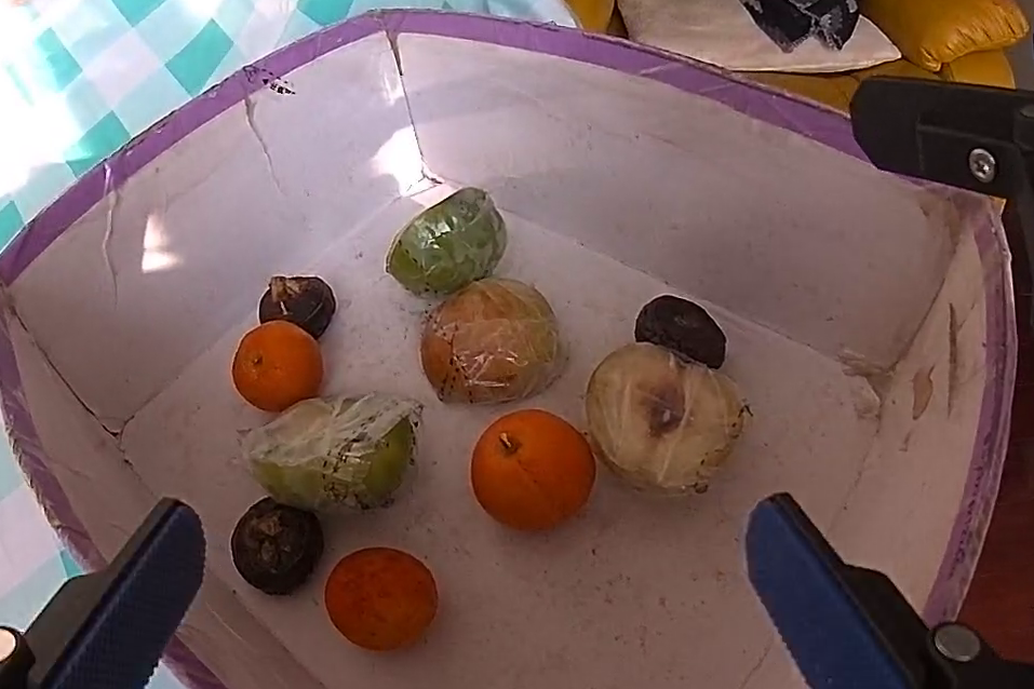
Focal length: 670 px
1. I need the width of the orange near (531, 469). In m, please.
about 0.044 m
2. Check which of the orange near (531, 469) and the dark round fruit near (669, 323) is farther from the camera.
the dark round fruit
